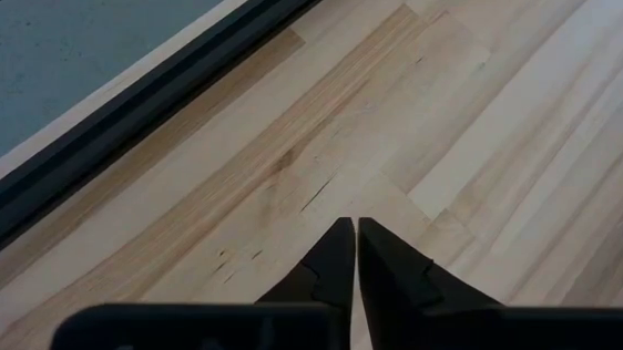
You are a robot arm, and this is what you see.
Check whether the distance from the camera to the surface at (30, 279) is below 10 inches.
Yes.

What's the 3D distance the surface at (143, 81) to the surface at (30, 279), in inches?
Approx. 4.7 inches.

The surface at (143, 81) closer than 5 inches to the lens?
No.

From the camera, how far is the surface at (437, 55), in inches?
Approx. 9.7 inches.

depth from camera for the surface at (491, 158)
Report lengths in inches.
Approx. 9.1 inches.

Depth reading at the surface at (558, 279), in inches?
Approx. 8.5 inches.

